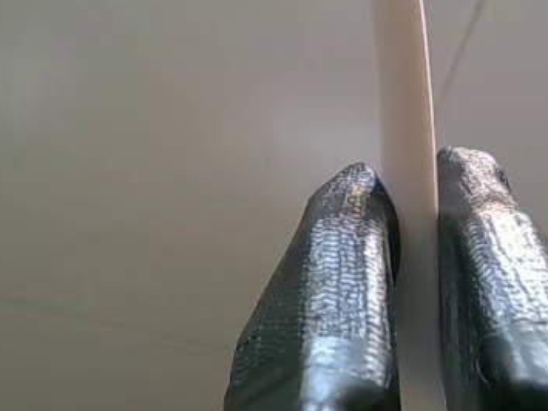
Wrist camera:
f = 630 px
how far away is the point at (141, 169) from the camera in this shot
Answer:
32.5 centimeters
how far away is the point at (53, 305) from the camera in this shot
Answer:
37.8 centimeters
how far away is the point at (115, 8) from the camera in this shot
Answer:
28.1 centimeters
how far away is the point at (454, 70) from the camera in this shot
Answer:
28.3 centimeters
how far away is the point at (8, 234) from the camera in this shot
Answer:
35.4 centimeters
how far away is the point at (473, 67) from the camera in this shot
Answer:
28.2 centimeters
